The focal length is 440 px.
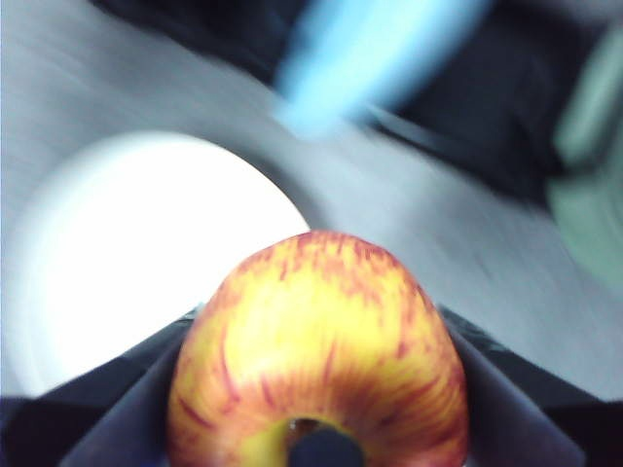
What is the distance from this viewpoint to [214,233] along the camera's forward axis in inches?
11.67

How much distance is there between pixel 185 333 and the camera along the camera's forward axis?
107 millimetres

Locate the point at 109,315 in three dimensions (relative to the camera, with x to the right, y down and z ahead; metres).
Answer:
(-0.142, 0.057, 0.298)

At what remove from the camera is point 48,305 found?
0.30 meters

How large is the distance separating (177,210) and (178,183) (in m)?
0.02

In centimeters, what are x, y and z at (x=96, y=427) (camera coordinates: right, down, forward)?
(-3.7, 3.3, 7.4)

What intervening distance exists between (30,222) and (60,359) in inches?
3.90

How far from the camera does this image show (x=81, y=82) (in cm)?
31.6

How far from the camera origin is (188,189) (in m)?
0.30

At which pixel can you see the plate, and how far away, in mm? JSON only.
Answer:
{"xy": [147, 253], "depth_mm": 300}

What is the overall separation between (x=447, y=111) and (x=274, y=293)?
232 mm

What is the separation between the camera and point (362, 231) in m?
0.29

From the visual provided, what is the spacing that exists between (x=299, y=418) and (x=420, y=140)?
22.2 centimetres

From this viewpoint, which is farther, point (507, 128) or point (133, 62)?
point (133, 62)

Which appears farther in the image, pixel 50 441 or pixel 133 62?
pixel 133 62

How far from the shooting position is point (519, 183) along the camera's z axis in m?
0.26

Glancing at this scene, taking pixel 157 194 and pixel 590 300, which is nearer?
pixel 590 300

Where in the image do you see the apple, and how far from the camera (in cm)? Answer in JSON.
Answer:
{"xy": [316, 355], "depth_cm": 7.9}

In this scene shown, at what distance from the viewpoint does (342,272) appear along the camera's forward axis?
0.09m
